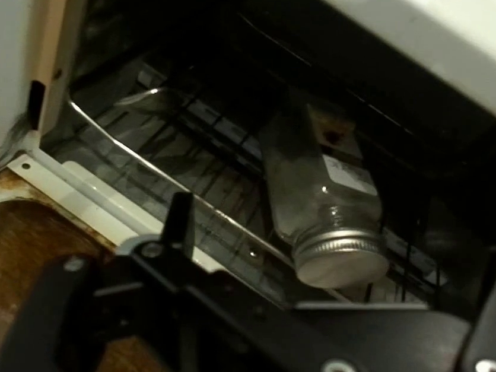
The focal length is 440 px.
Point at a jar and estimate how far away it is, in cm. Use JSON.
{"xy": [301, 194], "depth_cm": 23.1}
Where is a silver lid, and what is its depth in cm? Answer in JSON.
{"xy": [342, 262], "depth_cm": 20.9}
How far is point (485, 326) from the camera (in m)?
0.080
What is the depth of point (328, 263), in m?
0.208
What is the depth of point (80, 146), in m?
0.271
